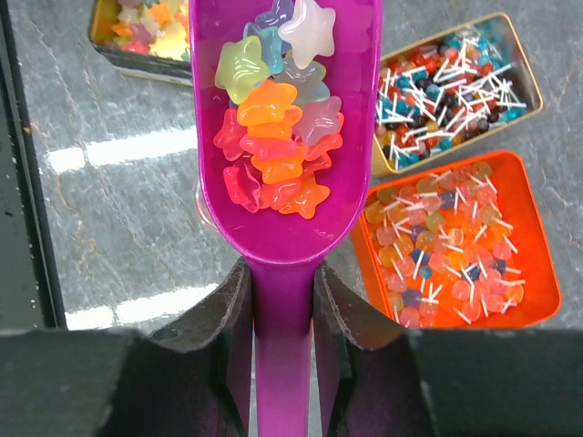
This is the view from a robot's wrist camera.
Find the distance between point column 335, row 169 and the camera.
Options: 12.3 cm | 5.1 cm | 7.9 cm
12.3 cm
I want to know how far point column 63, row 35 is from the camera.
Options: 61.4 cm | 22.8 cm | 37.4 cm | 100.6 cm
37.4 cm
Need depth of point column 230, row 131 from the camera.
Options: 23.7 cm | 12.0 cm
12.0 cm
Find the real distance, not the image one, between point column 336, row 72 and point column 230, row 131.
Options: 1.5 cm | 2.4 cm | 4.0 cm
4.0 cm
Estimate the distance from the camera to point column 431, row 58.
Options: 67.4 cm | 39.9 cm | 23.6 cm | 13.9 cm
39.9 cm
So is point column 470, row 129 further from the camera than 50 cm, would you say?
Options: No | Yes
No
